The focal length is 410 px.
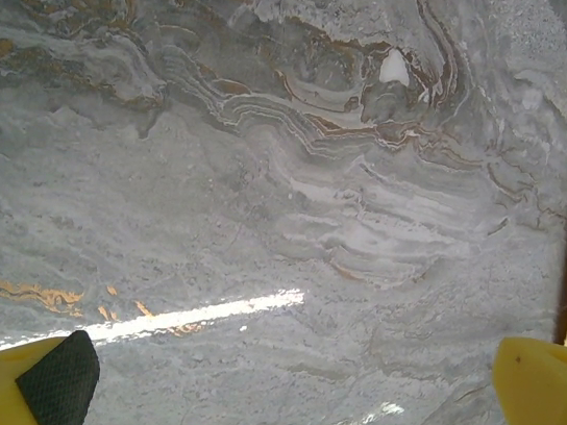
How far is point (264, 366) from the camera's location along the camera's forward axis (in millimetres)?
210

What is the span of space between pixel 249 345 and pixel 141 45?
143mm

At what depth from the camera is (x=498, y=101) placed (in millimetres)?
264

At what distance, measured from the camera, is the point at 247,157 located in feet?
0.599

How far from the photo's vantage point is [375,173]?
222 millimetres

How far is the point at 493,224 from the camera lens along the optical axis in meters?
0.287

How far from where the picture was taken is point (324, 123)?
0.199 metres

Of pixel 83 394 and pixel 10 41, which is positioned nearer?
pixel 83 394

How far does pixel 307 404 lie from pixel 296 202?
117 millimetres

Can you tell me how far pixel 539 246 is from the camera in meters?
0.325

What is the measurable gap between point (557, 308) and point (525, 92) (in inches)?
7.98

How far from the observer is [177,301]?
17.9 cm

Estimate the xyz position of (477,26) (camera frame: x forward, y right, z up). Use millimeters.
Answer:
(241, 116, 111)

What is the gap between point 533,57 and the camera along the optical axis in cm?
27.4

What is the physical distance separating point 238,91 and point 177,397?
141 millimetres

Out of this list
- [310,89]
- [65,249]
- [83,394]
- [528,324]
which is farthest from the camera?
[528,324]

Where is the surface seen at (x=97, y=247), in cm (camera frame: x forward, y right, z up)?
(15.8, -7.2, -1.4)

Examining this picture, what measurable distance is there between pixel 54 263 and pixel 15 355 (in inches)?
3.14

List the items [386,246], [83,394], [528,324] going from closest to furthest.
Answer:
[83,394]
[386,246]
[528,324]

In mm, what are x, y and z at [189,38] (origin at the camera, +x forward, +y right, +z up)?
(160, -37, 69)

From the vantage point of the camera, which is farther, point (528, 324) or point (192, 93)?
point (528, 324)

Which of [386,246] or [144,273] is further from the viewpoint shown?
[386,246]

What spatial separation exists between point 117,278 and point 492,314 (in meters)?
0.272
